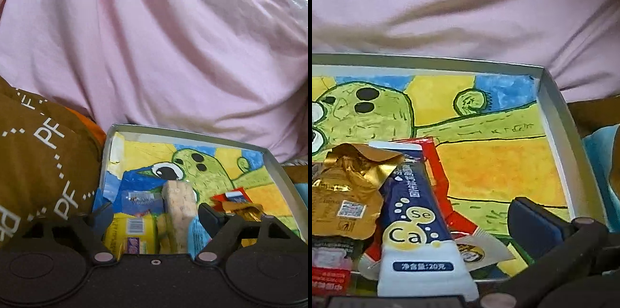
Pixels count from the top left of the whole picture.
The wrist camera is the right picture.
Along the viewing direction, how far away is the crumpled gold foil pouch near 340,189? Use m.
It's roughly 0.198 m from the lens.

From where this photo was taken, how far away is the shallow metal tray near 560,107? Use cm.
The camera is 31.9 cm from the shallow metal tray near 560,107.

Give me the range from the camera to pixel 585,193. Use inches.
9.6 in.

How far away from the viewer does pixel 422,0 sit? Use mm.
It's about 331 mm away.

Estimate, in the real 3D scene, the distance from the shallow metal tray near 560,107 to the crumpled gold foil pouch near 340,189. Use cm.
Best guess: 21.1 cm.

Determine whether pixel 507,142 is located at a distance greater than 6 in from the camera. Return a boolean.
true

